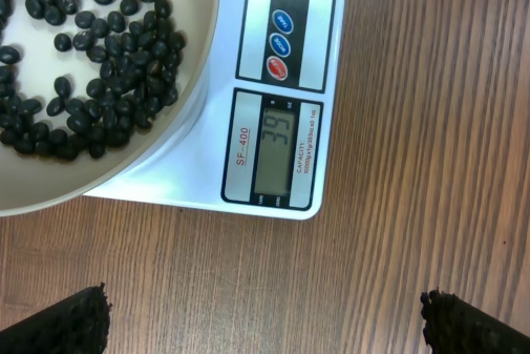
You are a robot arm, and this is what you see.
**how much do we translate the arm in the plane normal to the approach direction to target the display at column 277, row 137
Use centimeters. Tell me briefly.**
That's 0.2 centimeters right and 0.9 centimeters up.

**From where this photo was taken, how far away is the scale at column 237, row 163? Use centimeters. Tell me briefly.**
It's roughly 20.2 centimeters from the lens.

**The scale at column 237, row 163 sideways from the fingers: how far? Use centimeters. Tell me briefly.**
2.1 centimeters left.

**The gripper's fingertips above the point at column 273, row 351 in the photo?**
Yes.

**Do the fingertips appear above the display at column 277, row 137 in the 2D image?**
No.

